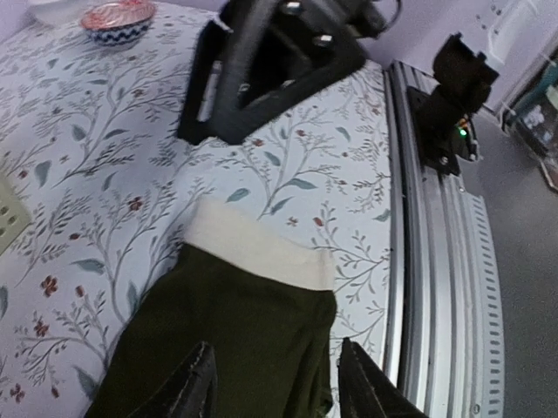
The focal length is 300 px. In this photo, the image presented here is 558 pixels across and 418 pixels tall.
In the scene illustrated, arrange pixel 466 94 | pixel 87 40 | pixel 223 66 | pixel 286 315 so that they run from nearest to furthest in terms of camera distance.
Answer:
pixel 223 66, pixel 286 315, pixel 466 94, pixel 87 40

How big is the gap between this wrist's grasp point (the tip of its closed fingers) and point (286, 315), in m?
0.124

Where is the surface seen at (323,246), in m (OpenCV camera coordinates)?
(0.041, 0.037, 0.263)

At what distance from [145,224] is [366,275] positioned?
20.0cm

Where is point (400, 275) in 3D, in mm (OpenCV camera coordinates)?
(120, 68, 266)

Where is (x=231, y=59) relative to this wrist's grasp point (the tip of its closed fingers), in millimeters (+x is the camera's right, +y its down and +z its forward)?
(-19, -110, 15)

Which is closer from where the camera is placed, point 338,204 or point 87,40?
point 338,204

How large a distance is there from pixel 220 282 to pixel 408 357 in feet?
0.607

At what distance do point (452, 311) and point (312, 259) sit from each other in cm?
16.2

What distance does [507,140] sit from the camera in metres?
0.507

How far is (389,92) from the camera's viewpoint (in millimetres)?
464

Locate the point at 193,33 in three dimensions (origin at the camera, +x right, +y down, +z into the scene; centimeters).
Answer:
(-13.7, -28.5, 42.4)

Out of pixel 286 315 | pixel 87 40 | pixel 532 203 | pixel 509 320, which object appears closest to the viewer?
pixel 286 315

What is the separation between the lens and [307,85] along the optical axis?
0.124 metres

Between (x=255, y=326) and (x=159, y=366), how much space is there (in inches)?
2.95

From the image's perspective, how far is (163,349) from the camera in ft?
0.580

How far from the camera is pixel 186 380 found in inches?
2.63

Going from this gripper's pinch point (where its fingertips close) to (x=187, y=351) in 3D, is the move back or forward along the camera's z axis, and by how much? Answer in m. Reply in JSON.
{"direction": "forward", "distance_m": 0.088}

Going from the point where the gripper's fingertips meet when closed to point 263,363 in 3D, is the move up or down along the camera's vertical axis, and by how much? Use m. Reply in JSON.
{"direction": "down", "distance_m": 0.060}

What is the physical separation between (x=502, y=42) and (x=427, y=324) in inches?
13.43

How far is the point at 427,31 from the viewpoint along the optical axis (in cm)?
48.7

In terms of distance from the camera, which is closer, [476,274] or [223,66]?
[223,66]

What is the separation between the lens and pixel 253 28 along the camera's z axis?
0.105 metres

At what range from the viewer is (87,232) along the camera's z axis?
8.53 inches

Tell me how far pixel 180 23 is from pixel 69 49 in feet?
0.646

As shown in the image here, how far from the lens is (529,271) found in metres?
0.310

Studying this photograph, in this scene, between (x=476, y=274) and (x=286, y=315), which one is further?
(x=476, y=274)
